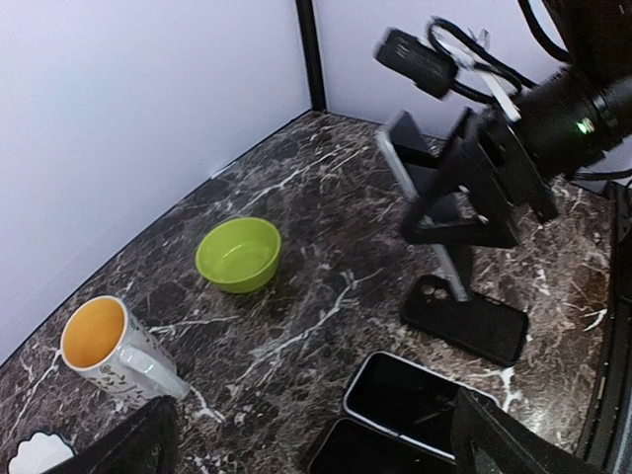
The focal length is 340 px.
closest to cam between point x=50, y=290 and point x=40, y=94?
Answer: Point x=40, y=94.
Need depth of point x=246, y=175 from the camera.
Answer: 637 mm.
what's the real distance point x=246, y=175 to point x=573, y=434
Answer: 651 mm.
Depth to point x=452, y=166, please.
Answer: 175 mm.
